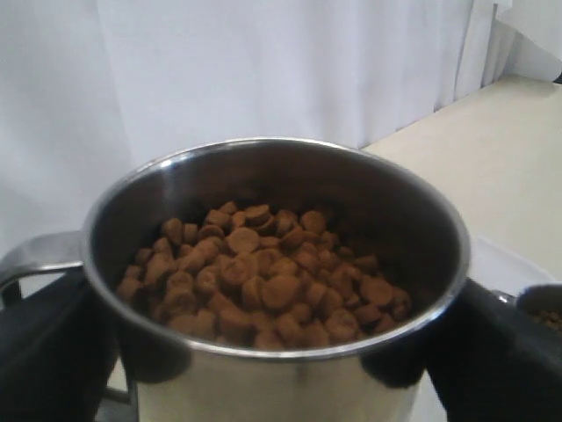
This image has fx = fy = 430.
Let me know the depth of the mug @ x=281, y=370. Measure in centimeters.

Close to 6.5 centimeters.

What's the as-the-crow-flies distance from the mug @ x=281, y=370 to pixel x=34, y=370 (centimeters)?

Approximately 4.1 centimeters.

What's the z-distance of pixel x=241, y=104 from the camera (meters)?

0.551 meters, roughly.

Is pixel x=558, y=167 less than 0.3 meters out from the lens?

no

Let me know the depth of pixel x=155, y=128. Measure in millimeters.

486 millimeters, roughly.

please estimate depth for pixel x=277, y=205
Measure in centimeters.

Roughly 14.0 centimeters.

